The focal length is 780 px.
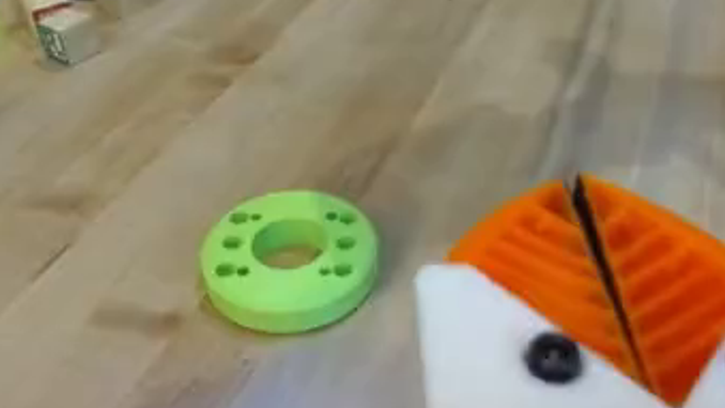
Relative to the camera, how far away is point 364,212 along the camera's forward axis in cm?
43.9

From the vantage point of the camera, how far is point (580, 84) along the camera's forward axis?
53.1cm

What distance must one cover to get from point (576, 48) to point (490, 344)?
49.2 cm

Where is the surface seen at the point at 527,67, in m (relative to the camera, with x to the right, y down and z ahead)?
(0.118, -0.098, 0.552)

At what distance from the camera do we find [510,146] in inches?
18.92

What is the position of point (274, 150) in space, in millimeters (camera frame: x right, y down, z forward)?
(-55, -34, 489)

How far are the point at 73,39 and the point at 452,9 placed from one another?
0.959ft

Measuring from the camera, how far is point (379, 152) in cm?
48.2

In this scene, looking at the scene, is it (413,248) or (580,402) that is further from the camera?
(413,248)

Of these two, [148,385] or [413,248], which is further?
[413,248]

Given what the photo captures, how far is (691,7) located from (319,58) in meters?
0.304

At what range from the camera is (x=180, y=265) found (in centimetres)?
41.3

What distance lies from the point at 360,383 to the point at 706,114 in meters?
0.302

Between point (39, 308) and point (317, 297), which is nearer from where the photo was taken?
point (317, 297)

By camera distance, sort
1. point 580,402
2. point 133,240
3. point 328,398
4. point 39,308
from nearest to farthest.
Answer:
1. point 580,402
2. point 328,398
3. point 39,308
4. point 133,240

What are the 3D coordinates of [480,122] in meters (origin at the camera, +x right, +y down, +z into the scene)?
(0.077, -0.053, 0.502)

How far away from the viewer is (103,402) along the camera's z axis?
349 mm

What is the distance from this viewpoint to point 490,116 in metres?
0.506

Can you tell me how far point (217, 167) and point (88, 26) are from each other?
186mm

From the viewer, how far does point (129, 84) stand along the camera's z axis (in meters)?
0.556

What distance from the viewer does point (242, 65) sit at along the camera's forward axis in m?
0.570

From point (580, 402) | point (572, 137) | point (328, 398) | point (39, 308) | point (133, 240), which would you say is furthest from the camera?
point (572, 137)

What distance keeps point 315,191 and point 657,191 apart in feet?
0.646
